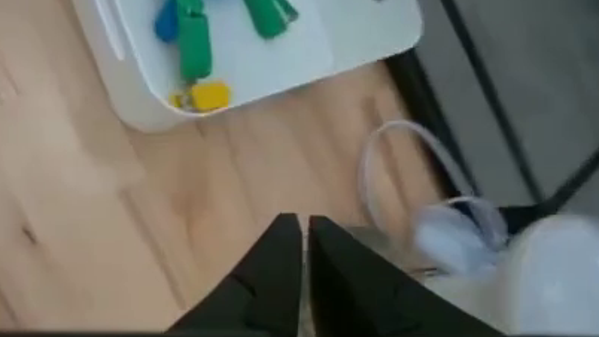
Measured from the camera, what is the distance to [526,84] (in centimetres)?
204.5

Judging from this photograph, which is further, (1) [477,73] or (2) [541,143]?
(2) [541,143]

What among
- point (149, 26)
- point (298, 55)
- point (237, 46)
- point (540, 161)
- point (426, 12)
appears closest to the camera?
point (149, 26)

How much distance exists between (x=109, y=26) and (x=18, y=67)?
0.065 metres

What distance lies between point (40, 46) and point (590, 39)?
2686 mm

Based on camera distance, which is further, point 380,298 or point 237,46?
point 237,46

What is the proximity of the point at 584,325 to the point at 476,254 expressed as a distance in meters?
0.183

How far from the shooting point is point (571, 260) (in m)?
0.218

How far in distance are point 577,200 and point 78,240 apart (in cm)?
226.9

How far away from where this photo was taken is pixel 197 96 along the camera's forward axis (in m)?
0.289

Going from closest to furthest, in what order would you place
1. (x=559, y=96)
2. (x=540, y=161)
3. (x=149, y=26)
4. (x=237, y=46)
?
(x=149, y=26) → (x=237, y=46) → (x=540, y=161) → (x=559, y=96)

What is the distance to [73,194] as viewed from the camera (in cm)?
26.3

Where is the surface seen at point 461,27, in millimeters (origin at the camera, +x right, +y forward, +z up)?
(600, 1858, 528)

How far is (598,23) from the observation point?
2469 mm

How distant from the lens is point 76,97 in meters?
0.270

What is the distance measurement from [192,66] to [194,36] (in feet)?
0.058

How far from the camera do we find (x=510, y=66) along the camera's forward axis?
2001 millimetres

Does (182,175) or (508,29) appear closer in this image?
(182,175)

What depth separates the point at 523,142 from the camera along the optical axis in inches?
77.87

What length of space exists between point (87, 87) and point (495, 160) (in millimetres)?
1793

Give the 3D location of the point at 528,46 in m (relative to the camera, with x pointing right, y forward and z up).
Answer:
(0.948, 2.093, 0.509)

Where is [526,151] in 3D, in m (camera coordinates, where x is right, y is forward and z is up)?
(0.882, 1.976, 0.069)

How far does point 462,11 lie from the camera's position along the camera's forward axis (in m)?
1.878
